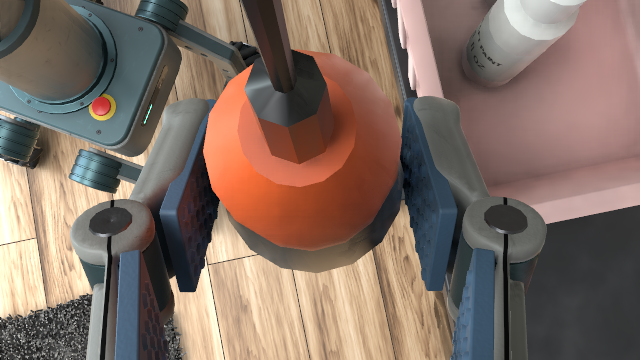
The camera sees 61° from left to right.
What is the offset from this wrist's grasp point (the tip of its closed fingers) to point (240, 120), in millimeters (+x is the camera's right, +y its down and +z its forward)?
(-9, -5, -63)

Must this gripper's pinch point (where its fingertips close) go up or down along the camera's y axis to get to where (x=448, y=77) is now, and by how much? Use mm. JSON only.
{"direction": "up", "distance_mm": 79}

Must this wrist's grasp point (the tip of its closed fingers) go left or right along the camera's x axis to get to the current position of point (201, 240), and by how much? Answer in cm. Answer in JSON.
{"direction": "left", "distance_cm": 2.5}

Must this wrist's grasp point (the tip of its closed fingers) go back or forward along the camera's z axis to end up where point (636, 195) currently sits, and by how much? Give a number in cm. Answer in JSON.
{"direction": "forward", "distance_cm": 16.3}

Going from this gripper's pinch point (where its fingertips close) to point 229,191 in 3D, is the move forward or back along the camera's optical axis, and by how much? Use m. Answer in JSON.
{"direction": "back", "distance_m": 0.054}

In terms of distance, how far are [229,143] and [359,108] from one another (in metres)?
0.019

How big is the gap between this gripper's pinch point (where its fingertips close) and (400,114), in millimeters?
1236

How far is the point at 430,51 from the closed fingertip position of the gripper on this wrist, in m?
0.197

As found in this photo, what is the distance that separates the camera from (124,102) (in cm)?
95.1

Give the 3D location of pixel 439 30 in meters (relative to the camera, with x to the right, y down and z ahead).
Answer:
(0.097, -0.122, 0.445)

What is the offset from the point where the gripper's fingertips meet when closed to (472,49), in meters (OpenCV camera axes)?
(0.115, -0.093, 0.269)

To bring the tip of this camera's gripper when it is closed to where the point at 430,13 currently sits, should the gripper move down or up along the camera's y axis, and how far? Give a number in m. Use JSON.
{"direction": "up", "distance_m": 0.133}

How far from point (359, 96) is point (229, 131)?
0.062 ft

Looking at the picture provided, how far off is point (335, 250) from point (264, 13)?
90mm

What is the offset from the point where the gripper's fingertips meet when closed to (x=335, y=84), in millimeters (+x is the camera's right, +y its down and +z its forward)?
(4, -10, -63)

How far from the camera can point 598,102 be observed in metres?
0.437

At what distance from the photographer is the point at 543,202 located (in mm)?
300

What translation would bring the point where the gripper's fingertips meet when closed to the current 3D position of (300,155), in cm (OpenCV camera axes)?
(0.0, 0.0, -6.9)

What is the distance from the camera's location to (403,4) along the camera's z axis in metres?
0.312

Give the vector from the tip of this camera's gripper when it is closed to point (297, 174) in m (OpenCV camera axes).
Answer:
(-0.001, 0.003, -0.064)
